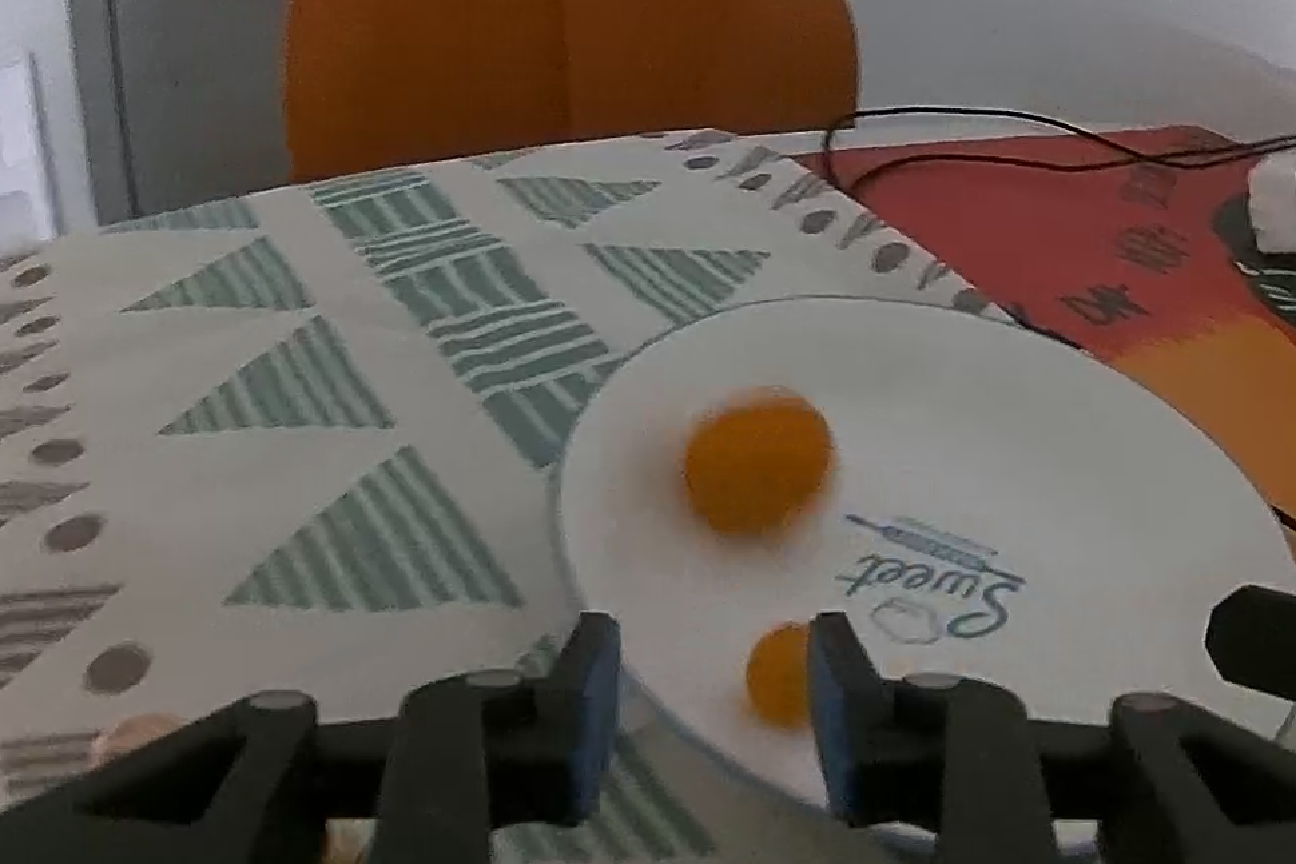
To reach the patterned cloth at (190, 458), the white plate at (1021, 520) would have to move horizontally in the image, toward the left.
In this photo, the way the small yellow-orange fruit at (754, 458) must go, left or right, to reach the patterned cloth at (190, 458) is left.
